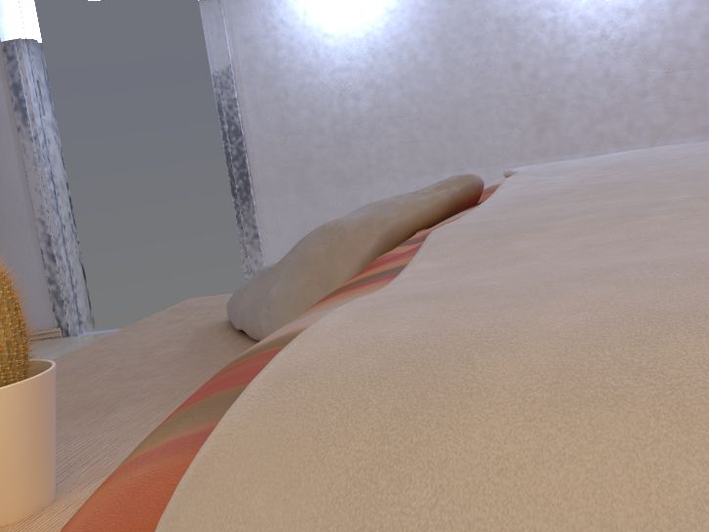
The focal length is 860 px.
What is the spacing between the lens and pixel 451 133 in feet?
10.8

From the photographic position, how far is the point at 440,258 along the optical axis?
0.67 m

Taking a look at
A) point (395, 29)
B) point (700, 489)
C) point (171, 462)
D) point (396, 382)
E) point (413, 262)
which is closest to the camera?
point (700, 489)

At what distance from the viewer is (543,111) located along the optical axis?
10.5ft

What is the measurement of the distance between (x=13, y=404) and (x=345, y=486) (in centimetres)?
56

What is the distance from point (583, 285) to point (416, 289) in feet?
0.40

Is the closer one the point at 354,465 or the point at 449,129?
the point at 354,465

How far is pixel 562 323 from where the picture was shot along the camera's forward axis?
0.39 m

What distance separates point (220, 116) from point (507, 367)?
10.8ft

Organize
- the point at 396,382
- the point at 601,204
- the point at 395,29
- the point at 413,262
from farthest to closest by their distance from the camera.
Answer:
the point at 395,29, the point at 601,204, the point at 413,262, the point at 396,382

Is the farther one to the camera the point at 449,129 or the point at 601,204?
the point at 449,129

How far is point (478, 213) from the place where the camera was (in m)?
1.01

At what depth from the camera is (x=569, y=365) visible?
1.17ft

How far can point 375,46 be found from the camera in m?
3.32

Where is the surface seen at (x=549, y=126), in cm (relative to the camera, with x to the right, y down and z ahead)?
(73, -52, 320)

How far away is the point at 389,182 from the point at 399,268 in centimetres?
263

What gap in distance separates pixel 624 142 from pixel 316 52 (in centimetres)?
123

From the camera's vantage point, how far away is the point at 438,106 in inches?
130

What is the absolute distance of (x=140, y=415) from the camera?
1139 millimetres

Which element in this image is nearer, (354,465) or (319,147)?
(354,465)

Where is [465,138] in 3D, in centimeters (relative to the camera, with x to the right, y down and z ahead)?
(43, -49, 329)

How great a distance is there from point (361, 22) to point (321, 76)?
26 centimetres

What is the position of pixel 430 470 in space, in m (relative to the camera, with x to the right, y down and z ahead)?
(0.03, 0.08, 0.33)
